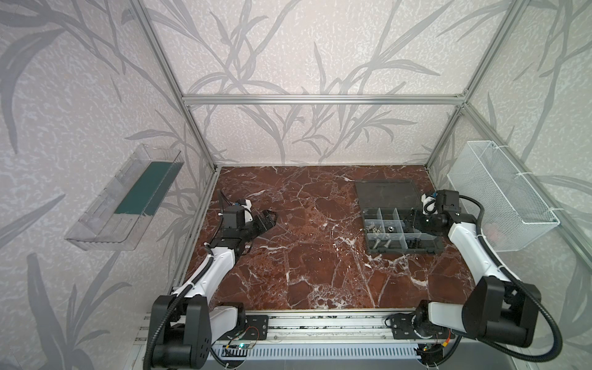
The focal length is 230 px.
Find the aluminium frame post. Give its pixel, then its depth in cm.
(510, 18), 73.6 cm
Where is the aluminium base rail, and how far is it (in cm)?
(286, 325), 76.8 cm
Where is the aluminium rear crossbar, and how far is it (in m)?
(461, 99), 0.957 m
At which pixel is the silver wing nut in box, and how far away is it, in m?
(371, 228), 0.962 m
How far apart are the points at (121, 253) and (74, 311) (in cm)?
16.8
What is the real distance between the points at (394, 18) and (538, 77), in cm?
47.5
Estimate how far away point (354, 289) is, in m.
0.835
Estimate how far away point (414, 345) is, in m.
0.726
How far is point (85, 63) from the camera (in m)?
0.573
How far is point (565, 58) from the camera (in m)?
0.609
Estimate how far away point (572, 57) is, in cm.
59.3
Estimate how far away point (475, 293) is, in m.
0.438
